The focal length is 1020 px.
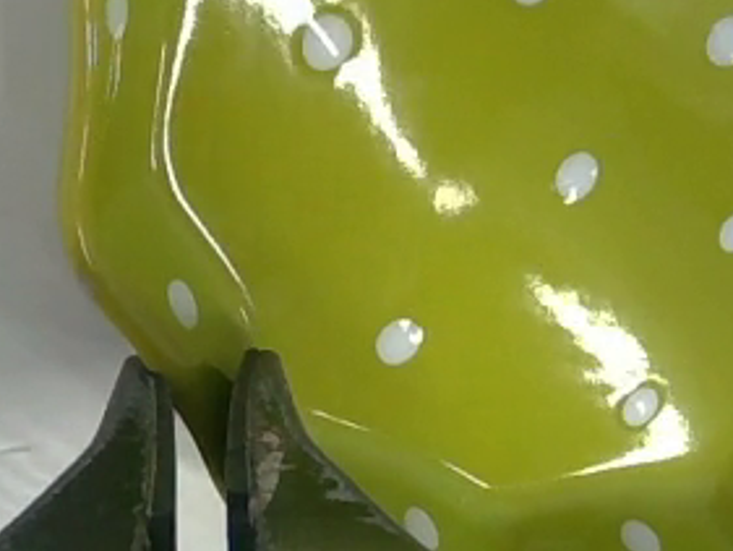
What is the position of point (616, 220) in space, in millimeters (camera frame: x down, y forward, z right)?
(-9, 177, 41)

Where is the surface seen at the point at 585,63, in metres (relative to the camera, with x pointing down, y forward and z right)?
(-0.033, 0.165, 0.034)

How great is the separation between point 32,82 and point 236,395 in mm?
50

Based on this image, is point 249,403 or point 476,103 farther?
point 476,103

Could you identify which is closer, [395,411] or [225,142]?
[225,142]

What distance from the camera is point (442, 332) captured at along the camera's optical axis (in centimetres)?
17.1

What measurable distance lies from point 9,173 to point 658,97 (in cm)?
10.4

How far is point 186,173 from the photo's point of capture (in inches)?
5.76

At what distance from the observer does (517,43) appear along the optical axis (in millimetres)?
159

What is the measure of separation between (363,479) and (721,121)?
0.276 ft

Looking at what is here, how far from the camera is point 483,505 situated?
0.18 meters

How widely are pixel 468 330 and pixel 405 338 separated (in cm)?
1.1

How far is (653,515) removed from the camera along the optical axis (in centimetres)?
18.9

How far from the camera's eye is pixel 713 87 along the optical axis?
0.17m

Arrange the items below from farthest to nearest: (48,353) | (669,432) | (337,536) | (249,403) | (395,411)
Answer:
(669,432) → (395,411) → (48,353) → (249,403) → (337,536)

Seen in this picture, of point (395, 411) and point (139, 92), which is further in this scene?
point (395, 411)

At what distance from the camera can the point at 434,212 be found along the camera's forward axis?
163 millimetres

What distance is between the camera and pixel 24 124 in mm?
134

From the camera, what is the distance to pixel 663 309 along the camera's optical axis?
0.19 m

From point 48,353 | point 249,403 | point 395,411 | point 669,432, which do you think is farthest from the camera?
point 669,432

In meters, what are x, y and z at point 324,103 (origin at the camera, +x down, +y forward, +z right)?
(-0.025, 0.149, -0.006)

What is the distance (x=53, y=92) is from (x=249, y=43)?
0.093 ft
